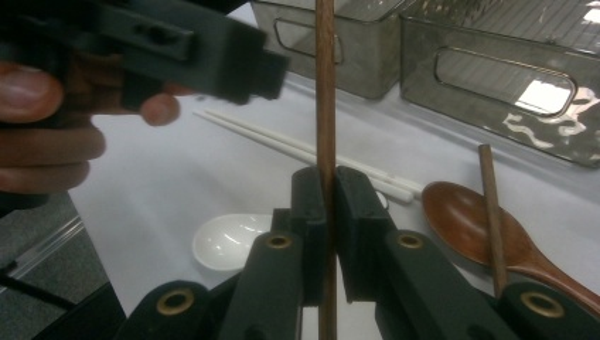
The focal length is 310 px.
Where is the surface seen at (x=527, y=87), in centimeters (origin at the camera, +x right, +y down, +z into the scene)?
(14.1, -5.1, 19.0)

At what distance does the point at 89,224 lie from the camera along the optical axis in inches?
10.59

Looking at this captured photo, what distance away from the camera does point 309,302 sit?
74 millimetres

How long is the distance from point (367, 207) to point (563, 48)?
171mm

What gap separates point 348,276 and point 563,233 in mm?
176

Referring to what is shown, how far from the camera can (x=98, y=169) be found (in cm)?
31.2

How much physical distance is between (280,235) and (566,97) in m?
0.201

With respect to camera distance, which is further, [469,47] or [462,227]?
[469,47]

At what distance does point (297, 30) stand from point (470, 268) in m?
0.239

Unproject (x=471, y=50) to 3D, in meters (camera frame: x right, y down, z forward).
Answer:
(0.112, -0.078, 0.199)

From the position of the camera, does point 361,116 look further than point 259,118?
No

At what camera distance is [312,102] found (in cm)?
30.3

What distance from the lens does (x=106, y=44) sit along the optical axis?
93 millimetres

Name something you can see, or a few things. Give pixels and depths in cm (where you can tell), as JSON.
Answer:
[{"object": "brown chopstick", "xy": [326, 99]}, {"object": "white spoon", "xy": [225, 241], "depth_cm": 20.9}, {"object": "brown spoon", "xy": [469, 216], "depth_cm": 17.9}]

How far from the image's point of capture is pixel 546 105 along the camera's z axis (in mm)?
189

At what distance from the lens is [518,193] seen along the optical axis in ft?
0.657

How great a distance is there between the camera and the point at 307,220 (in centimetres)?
7.1

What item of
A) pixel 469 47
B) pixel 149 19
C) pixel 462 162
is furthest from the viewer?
pixel 462 162
